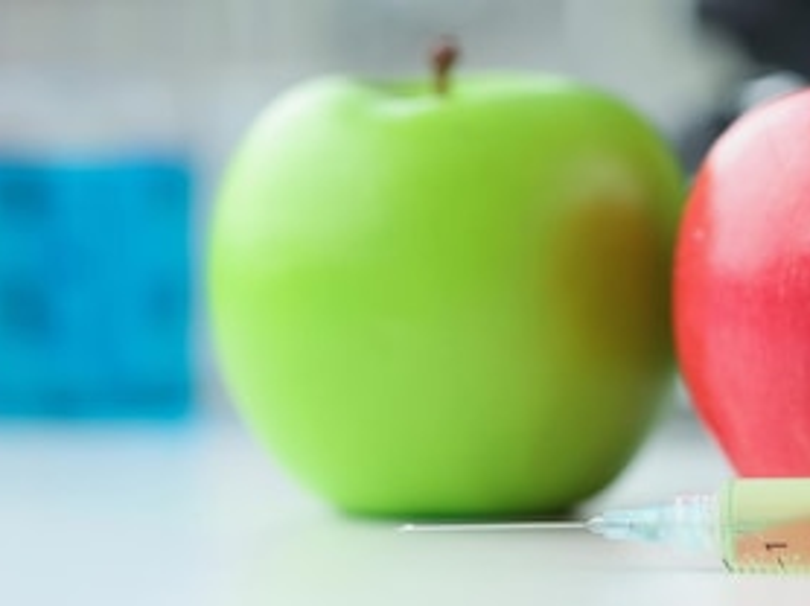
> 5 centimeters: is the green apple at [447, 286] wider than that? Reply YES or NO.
YES
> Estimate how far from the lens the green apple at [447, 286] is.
about 63.8 centimeters
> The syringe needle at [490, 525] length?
about 2.8 centimeters
